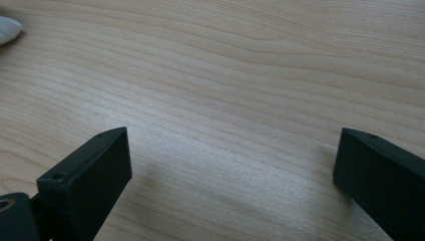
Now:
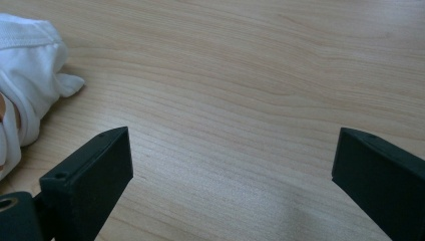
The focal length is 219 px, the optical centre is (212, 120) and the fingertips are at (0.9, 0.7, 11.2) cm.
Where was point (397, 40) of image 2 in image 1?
out of view
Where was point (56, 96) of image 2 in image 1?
out of view
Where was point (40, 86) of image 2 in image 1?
out of view
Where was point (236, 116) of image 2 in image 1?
[206, 66]
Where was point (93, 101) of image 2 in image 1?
[33, 51]
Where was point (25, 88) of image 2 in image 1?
out of view
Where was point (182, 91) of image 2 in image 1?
[144, 38]
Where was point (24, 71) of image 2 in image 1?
out of view
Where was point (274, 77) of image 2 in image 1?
[257, 20]
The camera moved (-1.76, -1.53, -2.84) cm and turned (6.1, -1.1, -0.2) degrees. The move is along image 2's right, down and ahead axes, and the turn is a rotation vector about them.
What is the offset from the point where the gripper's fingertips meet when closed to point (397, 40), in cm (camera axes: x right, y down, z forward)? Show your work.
Match in image 1: out of view, so can't triangulate
Estimated depth ≈ 18.3 cm
Right of the camera ≈ 15.7 cm
Down from the camera ≈ -6.7 cm
Offset = (right, down, depth) - fingertips = (15.7, -6.7, 18.3) - (0.9, 0.7, 11.2) = (14.8, -7.4, 7.1) cm
Between the fingers? no
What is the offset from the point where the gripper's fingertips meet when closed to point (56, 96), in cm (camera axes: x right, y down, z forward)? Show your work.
Match in image 1: out of view, so can't triangulate
Estimated depth ≈ 16.7 cm
Right of the camera = (x - centre x) · depth / focal length = (56 - 212) · 16.7 / 219 = -11.9 cm
Down from the camera = (y - centre y) · depth / focal length = (96 - 120) · 16.7 / 219 = -1.8 cm
Offset = (right, down, depth) - fingertips = (-11.9, -1.8, 16.7) - (0.9, 0.7, 11.2) = (-12.8, -2.5, 5.5) cm
Between the fingers? no
